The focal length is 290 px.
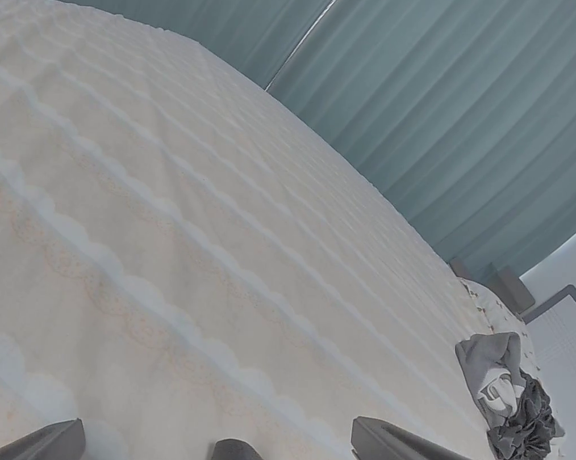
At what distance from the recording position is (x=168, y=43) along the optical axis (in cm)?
74.7

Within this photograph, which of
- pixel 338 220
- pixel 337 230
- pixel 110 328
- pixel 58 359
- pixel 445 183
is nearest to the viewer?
pixel 58 359

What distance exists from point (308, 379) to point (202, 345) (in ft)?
0.277

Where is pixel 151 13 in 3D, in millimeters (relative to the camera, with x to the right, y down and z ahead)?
(-657, -1217, 1332)

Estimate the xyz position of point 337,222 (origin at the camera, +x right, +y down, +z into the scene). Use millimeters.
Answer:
(79, -13, 482)

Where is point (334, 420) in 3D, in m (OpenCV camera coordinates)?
(0.038, 0.128, 0.180)

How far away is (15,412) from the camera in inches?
2.48

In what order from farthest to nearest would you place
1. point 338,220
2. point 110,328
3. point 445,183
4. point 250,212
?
point 445,183 → point 338,220 → point 250,212 → point 110,328

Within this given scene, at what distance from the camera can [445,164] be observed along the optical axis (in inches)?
56.81

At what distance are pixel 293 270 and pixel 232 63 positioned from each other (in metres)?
1.466

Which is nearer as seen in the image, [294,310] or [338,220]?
[294,310]

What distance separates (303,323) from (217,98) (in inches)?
18.78

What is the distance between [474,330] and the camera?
0.803m

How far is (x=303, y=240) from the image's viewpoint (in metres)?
0.336

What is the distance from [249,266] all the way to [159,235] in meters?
0.078

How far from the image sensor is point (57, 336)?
95 mm

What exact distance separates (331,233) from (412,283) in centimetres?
25.7

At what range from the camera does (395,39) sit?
126.4 centimetres

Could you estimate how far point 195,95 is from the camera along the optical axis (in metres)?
0.474

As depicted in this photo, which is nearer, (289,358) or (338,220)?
(289,358)

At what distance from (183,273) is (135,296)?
0.133ft

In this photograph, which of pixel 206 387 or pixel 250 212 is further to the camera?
pixel 250 212

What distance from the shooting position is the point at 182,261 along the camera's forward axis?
7.19 inches
